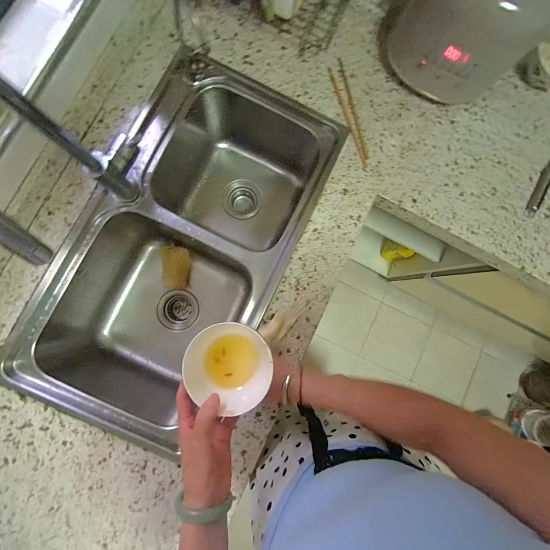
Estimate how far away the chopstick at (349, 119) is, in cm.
56.8
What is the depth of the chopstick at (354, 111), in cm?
56.8
